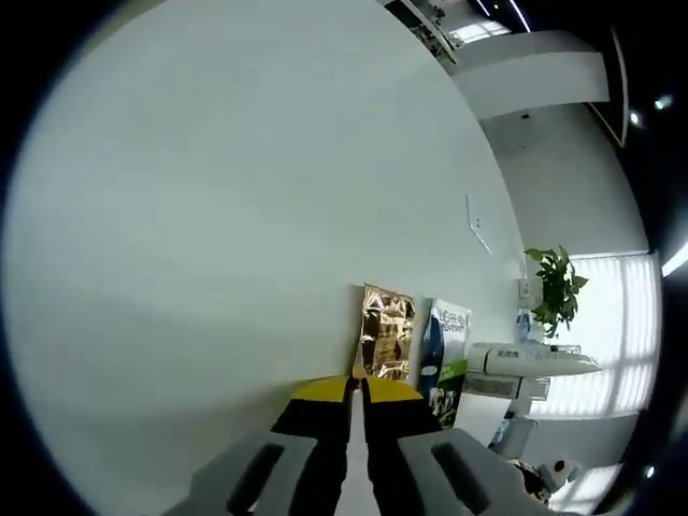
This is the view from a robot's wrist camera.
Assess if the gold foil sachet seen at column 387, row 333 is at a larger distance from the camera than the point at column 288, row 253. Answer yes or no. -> Yes.
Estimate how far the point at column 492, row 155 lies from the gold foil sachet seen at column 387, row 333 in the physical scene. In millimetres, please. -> About 967mm.
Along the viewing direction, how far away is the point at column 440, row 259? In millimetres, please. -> About 222mm.
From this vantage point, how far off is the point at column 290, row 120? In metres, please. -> About 0.111m.
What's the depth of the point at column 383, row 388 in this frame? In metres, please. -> About 0.095m.
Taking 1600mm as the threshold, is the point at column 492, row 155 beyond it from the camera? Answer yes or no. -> No.
